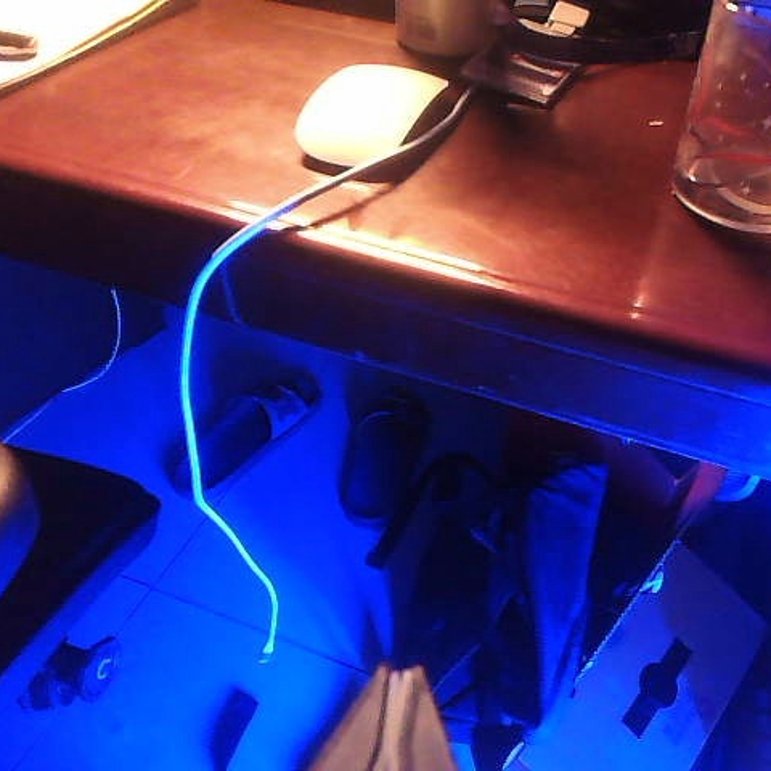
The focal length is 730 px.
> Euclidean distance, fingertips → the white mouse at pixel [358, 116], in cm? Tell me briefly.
34.1 cm from the fingertips.
